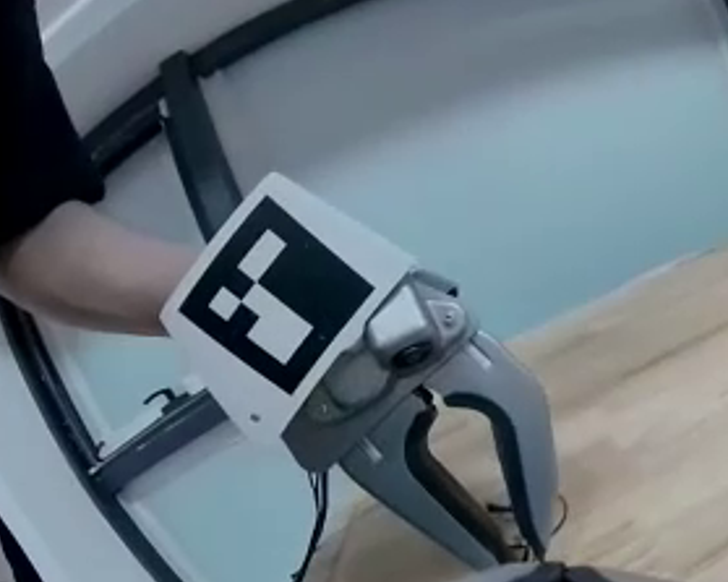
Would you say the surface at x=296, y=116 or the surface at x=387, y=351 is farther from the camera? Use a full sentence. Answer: Given the surface at x=296, y=116 and the surface at x=387, y=351, the farther one from the lens is the surface at x=296, y=116.
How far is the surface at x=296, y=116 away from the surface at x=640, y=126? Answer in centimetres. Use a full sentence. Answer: The surface at x=296, y=116 and the surface at x=640, y=126 sit about 101.1 cm from each other.
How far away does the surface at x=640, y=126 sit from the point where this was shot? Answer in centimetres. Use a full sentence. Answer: The depth at the surface at x=640, y=126 is 99.4 cm.
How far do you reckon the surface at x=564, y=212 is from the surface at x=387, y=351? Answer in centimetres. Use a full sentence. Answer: The surface at x=564, y=212 and the surface at x=387, y=351 are 108.5 cm apart.
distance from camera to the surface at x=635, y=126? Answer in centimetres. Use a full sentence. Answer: Seen from the camera, the surface at x=635, y=126 lies at a depth of 99.8 cm.
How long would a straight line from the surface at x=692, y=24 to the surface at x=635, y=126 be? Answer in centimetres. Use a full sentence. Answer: The actual distance between the surface at x=692, y=24 and the surface at x=635, y=126 is close to 49.4 cm.
